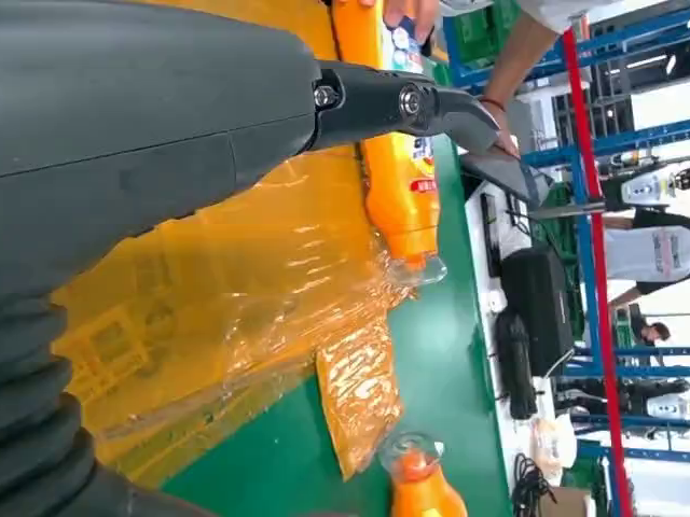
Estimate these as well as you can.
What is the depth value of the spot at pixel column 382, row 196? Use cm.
That's 44.2 cm.
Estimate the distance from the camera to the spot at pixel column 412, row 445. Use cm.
43.5 cm.
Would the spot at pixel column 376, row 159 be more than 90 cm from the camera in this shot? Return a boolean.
false
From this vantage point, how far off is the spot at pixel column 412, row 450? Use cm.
Its depth is about 43.0 cm.
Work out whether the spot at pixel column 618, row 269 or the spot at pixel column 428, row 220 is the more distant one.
I'd go with the spot at pixel column 618, row 269.
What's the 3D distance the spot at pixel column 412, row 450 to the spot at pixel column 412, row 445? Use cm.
Best guess: 0.6 cm.
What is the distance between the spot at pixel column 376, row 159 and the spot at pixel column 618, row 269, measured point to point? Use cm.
About 226.4 cm.
